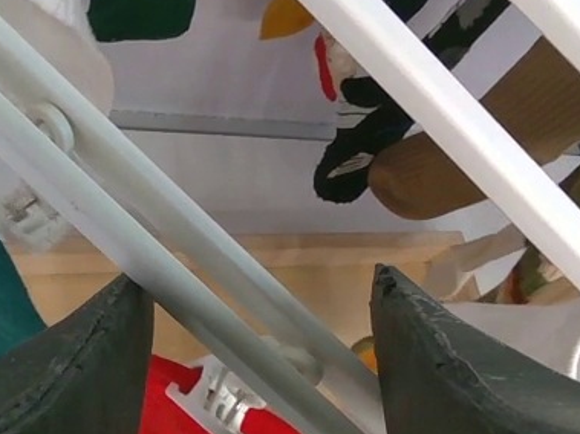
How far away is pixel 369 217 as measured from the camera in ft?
2.483

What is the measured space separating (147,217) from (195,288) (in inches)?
0.76

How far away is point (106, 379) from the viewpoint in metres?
0.099

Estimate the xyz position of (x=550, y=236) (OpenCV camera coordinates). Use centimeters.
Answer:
(8.3, 0.6, 21.4)

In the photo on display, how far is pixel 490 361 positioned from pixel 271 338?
0.063 meters

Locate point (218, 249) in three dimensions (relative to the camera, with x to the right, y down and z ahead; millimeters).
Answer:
(-16, 7, 142)

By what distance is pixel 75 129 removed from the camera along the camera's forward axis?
13.9cm

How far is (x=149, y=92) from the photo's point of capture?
691mm

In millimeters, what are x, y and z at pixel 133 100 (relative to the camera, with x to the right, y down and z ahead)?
(-167, -125, 692)

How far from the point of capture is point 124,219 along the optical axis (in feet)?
0.437

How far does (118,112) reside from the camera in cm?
69.9

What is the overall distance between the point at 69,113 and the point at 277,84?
0.607 m

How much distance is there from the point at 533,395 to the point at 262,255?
58.1 cm

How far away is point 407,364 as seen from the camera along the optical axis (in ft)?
0.349

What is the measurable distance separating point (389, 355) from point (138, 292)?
48mm

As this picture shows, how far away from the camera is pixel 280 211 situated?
717 mm

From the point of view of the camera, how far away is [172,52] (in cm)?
65.2
